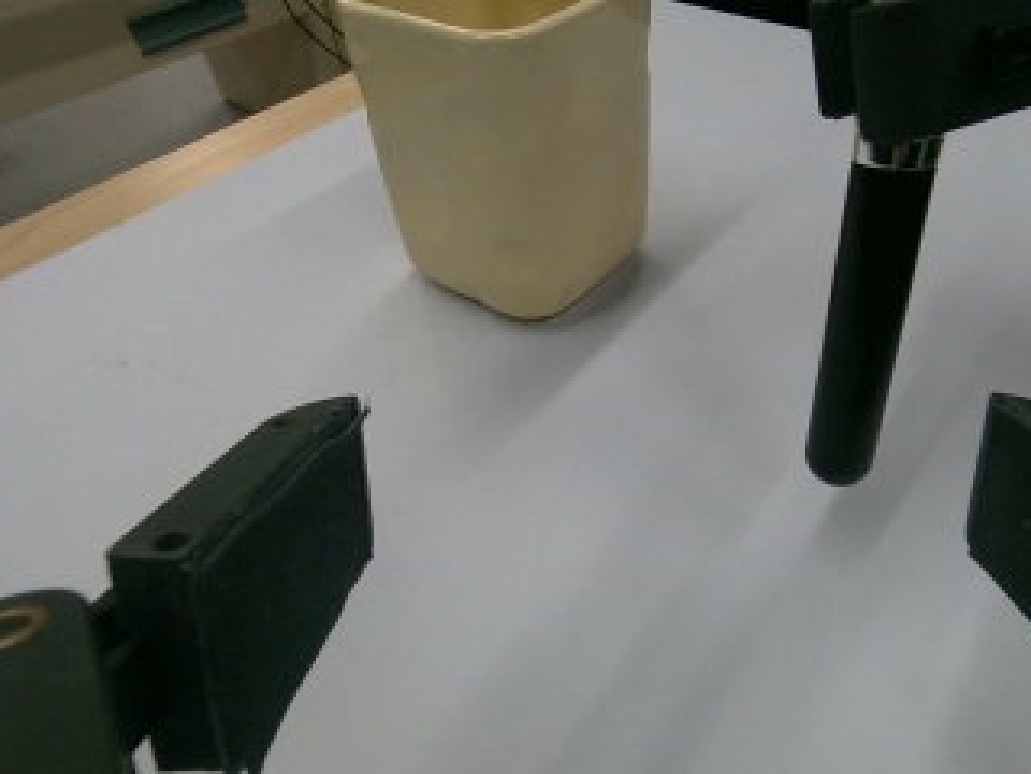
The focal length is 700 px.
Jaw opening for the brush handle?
1.5 centimetres
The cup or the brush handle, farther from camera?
the cup
